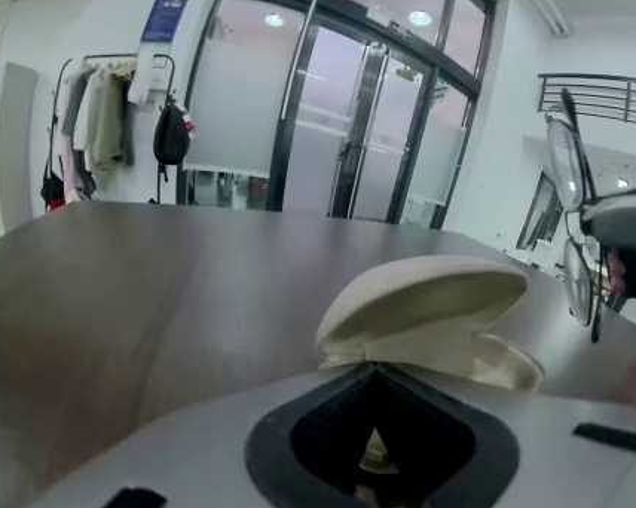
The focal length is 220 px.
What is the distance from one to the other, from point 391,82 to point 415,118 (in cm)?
50.4

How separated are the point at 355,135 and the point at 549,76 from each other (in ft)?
11.489

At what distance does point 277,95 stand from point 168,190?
4.239 feet

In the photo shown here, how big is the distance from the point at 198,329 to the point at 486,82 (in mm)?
3760

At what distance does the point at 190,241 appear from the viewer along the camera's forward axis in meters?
0.312

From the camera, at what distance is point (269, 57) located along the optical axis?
5.652 ft

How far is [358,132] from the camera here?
7.242ft

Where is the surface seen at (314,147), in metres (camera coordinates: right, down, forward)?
(-0.067, -1.078, 2.187)

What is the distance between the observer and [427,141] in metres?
2.381

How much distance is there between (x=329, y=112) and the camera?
2.059m

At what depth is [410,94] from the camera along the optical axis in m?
2.098

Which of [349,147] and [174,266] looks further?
[349,147]

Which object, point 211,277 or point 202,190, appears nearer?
point 211,277

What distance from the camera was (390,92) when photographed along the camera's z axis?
2060 mm

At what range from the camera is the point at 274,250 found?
1.065ft

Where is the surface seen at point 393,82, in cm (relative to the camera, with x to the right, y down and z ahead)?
(73.7, -190.7, 201.0)

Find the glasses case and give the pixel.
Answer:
(425, 306)

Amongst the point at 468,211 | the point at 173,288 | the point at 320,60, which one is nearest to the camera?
the point at 173,288
